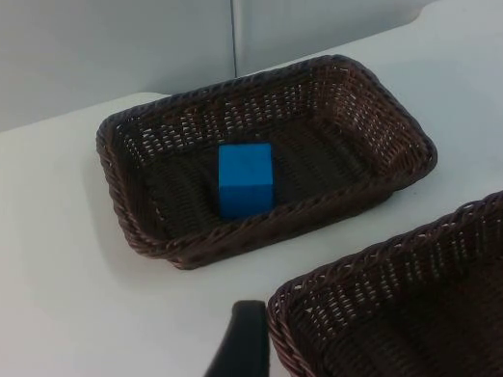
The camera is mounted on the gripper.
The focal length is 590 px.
Input: If the photo were cut vertically halfway between the wicker weave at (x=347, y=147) and the blue cube at (x=245, y=164), would the blue cube at (x=245, y=164) be on the left or right piece?
Output: Left.
Input: To tow the wicker weave toward the nearer side edge of the picture, do you pull it right?
Output: Yes.
